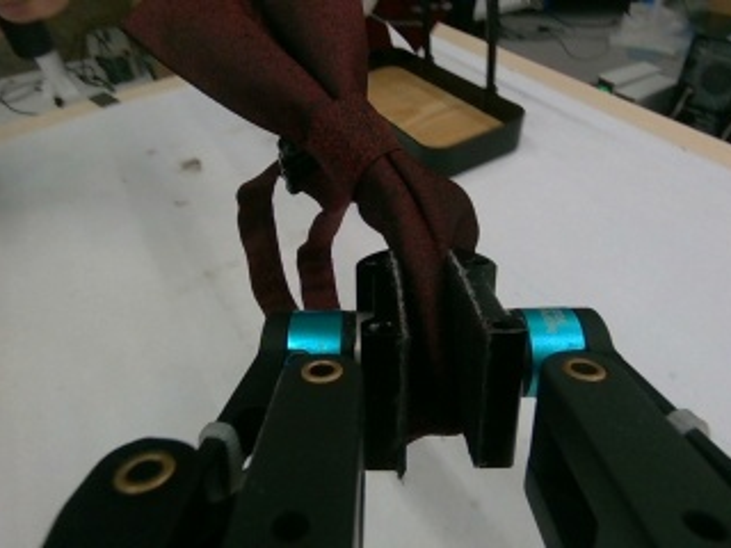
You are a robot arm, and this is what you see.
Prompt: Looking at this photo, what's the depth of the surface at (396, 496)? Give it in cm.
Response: 21.1 centimeters

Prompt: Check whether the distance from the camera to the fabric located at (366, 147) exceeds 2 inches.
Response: yes

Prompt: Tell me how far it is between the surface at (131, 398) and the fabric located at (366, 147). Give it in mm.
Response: 223 millimeters

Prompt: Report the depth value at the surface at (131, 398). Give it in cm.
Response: 25.8 centimeters

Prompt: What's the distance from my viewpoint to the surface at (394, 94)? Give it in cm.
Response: 47.2 centimeters

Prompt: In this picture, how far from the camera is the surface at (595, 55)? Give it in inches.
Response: 83.5 inches

